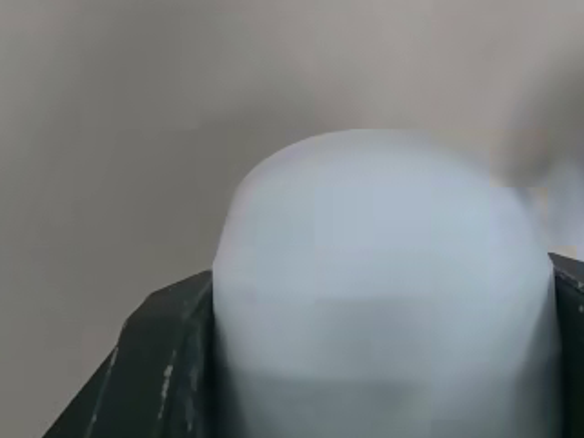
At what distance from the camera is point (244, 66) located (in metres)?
0.130

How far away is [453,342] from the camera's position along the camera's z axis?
7.3 cm

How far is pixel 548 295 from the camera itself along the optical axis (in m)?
0.080

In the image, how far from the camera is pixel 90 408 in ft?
0.219

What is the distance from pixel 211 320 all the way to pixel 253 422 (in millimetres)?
13

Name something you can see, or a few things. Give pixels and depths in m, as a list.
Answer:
- lid (379, 382): 0.073 m

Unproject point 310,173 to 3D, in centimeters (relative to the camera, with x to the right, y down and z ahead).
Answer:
(0.2, -0.5, 8.3)

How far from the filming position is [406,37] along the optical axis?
5.39 inches

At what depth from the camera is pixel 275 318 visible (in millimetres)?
76

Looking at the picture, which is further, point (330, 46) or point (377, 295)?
point (330, 46)

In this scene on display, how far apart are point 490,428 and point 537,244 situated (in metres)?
0.023

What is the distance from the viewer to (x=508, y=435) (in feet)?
0.248

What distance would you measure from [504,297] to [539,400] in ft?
0.042

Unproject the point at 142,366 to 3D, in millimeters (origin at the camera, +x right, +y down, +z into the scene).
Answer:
(-14, 14, 70)

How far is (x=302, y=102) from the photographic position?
13.3 centimetres
